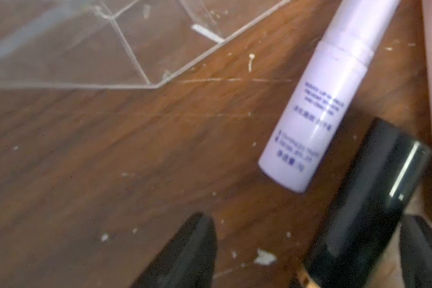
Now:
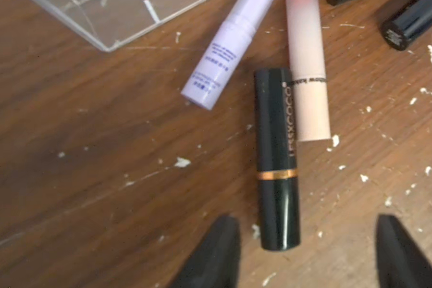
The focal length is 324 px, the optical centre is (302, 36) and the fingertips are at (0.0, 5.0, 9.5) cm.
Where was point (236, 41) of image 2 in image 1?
[341, 77]
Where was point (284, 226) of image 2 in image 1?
out of view
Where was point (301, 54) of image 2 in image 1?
out of view
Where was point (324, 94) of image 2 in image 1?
out of view
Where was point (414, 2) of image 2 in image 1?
out of view
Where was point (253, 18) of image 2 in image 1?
[368, 35]
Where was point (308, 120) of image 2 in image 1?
out of view
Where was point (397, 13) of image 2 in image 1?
out of view
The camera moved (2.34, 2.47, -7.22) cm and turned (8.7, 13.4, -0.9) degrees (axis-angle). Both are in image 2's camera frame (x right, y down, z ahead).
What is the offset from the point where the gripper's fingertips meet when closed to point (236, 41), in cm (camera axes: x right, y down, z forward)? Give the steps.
In image 1: (341, 77)
Lens distortion: small
Corrected for the turn = (341, 77) rotated by (-8.7, -13.4, 0.9) degrees = (264, 129)
Parallax in y = 129 - 41 = 88 px
Pixels from centre = 129 - 36 = 93 px
Depth = (focal length * move down - pixels from centre * move ahead) / parallax = (324 * 2.47 - 93 * (-7.22)) / 88 = (800.28 - (-671.46)) / 88 = 1471.74 / 88 = 16.7 cm
Right of the camera = (x - centre x) * depth / focal length = (236 - 302) * 16.7 / 324 = -3.4 cm
Down from the camera = (y - centre y) * depth / focal length = (41 - 36) * 16.7 / 324 = 0.3 cm
Offset = (right, down, depth) - fingertips = (-3.4, 0.3, 16.7) - (0.0, 5.0, 9.5) = (-3.4, -4.7, 7.2) cm
Would closing now pinch that exact spot? no
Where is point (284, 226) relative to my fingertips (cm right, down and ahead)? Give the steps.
In image 1: out of view, so can't triangulate
Depth ≈ 14.9 cm
Right of the camera ≈ -0.9 cm
Down from the camera ≈ 8.1 cm
Offset = (right, down, depth) - fingertips = (-0.9, 8.1, 14.9) - (0.0, 5.0, 9.5) = (-0.9, 3.1, 5.4) cm
Would closing now pinch that exact spot? no
